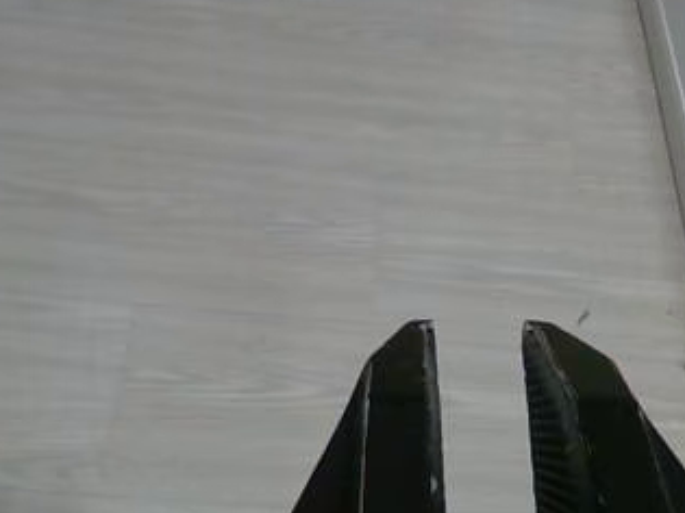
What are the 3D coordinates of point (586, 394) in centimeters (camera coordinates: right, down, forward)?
(2.4, 1.4, 8.7)

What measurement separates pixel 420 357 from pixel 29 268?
0.834m

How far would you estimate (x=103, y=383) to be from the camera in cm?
81.3

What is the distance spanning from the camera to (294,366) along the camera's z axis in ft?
2.727

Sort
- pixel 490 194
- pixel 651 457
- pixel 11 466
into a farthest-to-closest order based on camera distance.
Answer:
pixel 490 194, pixel 11 466, pixel 651 457

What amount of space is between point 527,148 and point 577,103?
0.097m

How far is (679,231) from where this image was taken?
3.081 ft

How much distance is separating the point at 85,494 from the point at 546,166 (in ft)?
1.877

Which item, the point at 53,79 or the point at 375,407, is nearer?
the point at 375,407

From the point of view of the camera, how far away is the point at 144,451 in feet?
2.564

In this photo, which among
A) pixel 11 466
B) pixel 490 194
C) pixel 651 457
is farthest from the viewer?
pixel 490 194

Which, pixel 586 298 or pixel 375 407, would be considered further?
pixel 586 298

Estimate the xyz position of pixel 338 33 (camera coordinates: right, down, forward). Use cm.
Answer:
(-0.4, -26.4, 104.8)

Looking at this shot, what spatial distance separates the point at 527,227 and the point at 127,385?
0.431 m

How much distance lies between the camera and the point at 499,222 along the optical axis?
0.930 metres

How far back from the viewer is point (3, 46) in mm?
1004

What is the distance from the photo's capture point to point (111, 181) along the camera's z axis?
92.4 centimetres

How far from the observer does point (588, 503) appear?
2.99 inches

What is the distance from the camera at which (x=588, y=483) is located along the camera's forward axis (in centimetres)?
7.7

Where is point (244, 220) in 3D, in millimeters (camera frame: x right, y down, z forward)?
(-97, -37, 909)

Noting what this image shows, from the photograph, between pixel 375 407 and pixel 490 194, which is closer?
pixel 375 407

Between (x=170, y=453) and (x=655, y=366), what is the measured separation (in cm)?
46.6

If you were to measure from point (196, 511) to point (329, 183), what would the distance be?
1.179 ft
